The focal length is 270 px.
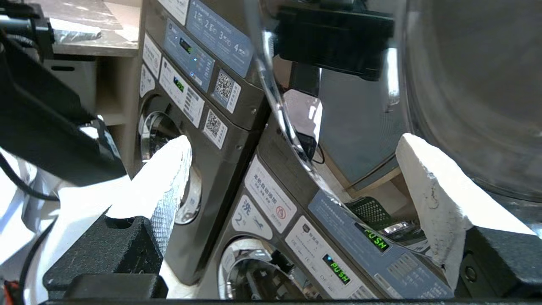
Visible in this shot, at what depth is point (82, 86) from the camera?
3.961 feet

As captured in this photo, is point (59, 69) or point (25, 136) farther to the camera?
point (59, 69)

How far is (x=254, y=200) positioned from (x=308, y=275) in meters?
0.23

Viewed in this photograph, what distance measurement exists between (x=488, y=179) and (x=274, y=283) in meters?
0.59

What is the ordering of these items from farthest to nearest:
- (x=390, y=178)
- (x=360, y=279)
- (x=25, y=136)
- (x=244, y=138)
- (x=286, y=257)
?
(x=244, y=138)
(x=286, y=257)
(x=360, y=279)
(x=390, y=178)
(x=25, y=136)

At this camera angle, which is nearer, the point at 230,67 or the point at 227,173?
the point at 230,67

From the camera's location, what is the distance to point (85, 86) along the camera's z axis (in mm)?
1221

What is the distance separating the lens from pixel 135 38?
46.22 inches

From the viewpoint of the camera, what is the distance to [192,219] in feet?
3.49

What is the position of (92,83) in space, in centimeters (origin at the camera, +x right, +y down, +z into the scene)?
(-81.0, -31.0, 122.6)

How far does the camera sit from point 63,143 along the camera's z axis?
218 mm

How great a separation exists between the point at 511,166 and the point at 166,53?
0.94 m

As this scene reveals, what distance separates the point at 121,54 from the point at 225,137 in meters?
0.67

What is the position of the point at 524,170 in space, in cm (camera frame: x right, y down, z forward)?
(33.2, 2.4, 35.8)

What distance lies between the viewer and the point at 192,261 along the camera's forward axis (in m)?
1.20

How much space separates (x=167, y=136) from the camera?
1.08 meters

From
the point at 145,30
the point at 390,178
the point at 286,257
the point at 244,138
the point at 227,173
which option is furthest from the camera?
the point at 145,30

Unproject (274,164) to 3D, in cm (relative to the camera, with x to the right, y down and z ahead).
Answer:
(0.4, 2.9, 65.9)

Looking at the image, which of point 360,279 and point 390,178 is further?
point 360,279

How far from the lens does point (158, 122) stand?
44.33 inches

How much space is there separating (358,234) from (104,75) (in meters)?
1.49

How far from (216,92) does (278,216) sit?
38.2cm

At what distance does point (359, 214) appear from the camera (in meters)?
0.51
